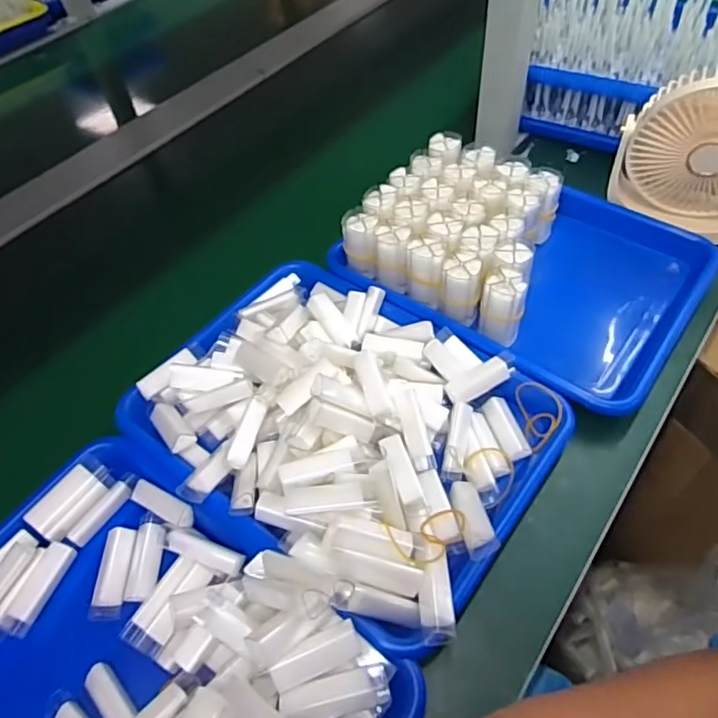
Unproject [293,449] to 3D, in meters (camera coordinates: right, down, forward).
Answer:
(-0.051, 0.070, 0.446)

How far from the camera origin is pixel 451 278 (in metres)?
0.498

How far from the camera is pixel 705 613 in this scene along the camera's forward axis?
0.643 metres

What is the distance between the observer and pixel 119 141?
0.859 metres

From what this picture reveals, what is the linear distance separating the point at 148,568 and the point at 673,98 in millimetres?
602

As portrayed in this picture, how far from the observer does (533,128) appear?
737 mm

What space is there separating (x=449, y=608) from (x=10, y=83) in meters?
1.218

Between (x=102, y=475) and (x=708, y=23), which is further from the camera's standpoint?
(x=708, y=23)

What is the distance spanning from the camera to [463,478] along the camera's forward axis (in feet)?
1.495

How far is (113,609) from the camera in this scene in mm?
414

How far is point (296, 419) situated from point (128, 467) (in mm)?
146

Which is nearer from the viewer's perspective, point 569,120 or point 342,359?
point 342,359

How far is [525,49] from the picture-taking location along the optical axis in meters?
0.607

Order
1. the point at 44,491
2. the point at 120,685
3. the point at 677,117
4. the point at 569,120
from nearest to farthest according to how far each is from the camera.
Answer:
the point at 120,685 < the point at 44,491 < the point at 677,117 < the point at 569,120

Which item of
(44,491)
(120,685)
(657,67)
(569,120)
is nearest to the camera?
(120,685)

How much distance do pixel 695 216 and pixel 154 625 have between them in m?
0.620

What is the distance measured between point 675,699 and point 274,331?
366 millimetres

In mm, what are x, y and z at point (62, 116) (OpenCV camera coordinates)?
(-631, -517, 1192)

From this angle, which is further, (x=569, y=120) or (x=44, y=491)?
(x=569, y=120)

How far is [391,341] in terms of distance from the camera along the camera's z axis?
0.502 m

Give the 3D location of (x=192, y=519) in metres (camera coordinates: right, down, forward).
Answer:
(-0.128, 0.123, 0.442)

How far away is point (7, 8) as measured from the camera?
1.011m

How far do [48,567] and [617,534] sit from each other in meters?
0.830
